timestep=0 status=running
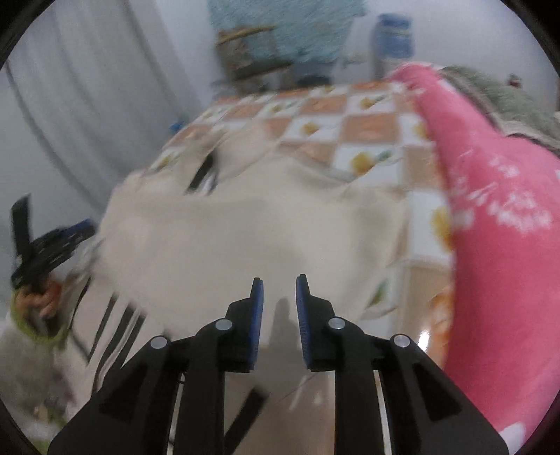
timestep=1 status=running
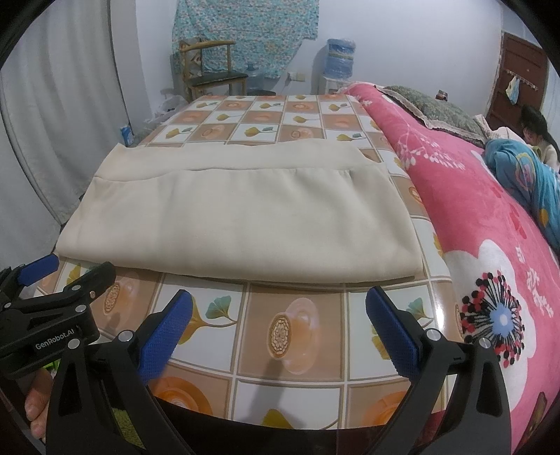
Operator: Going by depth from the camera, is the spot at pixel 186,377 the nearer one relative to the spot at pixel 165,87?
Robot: Yes.
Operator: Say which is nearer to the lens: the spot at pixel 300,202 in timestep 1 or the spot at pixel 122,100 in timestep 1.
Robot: spot at pixel 300,202 in timestep 1
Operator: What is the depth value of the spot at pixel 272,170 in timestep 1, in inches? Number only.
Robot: 10.4
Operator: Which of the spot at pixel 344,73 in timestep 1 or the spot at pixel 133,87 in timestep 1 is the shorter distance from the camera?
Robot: spot at pixel 133,87 in timestep 1
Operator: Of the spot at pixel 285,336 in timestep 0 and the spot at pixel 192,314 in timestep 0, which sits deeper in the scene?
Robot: spot at pixel 192,314 in timestep 0
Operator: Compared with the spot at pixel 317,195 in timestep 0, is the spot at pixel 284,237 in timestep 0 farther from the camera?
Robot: No.
